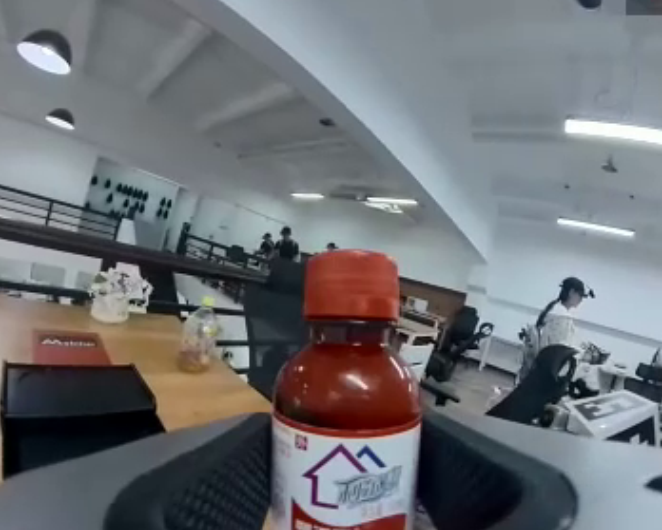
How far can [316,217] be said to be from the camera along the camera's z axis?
681.1 centimetres

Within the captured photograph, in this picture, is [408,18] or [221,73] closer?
[408,18]

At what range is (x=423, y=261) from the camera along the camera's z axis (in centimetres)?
600.5

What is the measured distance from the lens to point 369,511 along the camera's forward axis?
0.074 metres

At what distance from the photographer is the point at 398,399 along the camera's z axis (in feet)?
0.261

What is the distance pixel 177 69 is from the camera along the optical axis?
3.807m

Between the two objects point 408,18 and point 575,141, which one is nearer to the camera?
point 408,18

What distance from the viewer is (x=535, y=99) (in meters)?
2.536

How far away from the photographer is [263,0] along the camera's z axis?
112.5 centimetres

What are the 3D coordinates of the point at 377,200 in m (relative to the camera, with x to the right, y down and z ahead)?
(0.963, -1.341, 5.813)

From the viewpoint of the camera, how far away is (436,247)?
5878 millimetres

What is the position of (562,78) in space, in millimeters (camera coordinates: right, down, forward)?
(2313, -1877, 2108)

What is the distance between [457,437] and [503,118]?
4.123 metres

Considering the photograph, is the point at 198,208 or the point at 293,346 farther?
the point at 198,208

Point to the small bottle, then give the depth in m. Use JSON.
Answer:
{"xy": [345, 443], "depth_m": 0.076}

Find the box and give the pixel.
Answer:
[73,413]

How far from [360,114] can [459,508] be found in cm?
206.5

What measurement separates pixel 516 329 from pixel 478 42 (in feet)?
15.374

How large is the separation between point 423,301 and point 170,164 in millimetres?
6286
